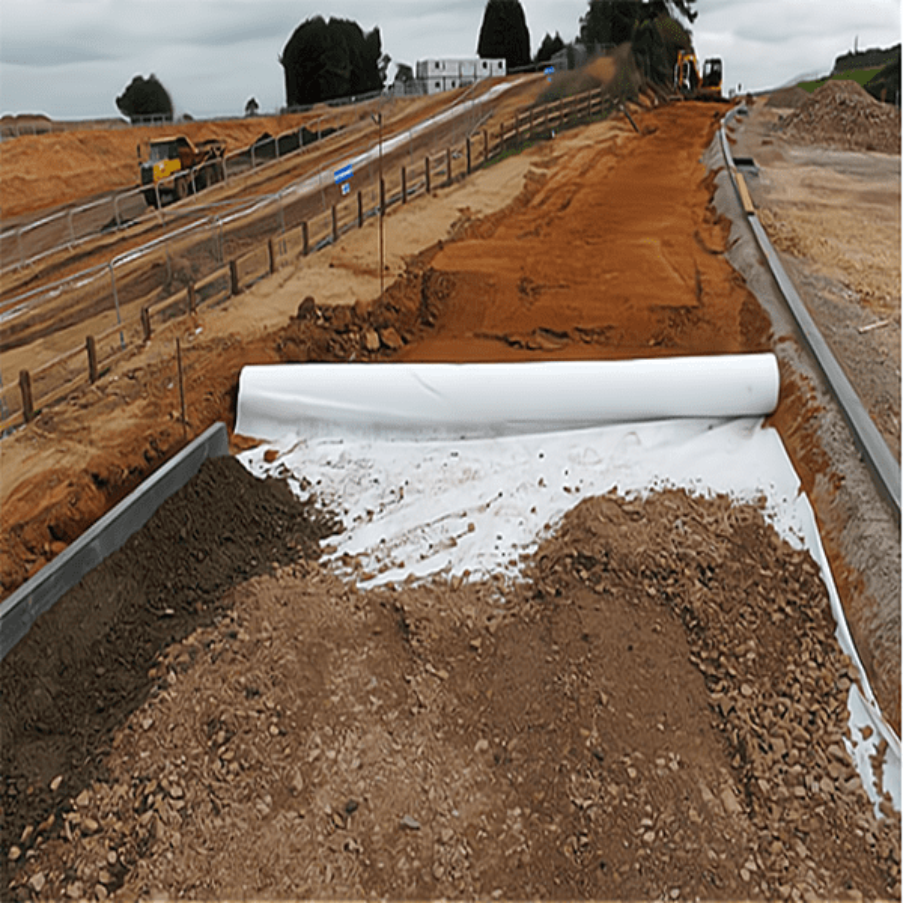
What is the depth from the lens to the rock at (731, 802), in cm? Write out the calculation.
Edge pixels: (724, 788), (735, 814)
Real size across the line of sight ≈ 18.1 cm
Size in the image = √((735 - 724)² + (814 - 788)²) = 28 px
Focal length ≈ 780 px
Distance = focal length × real size / size in the image = 780 × 18.1 / 28 = 504.2 cm
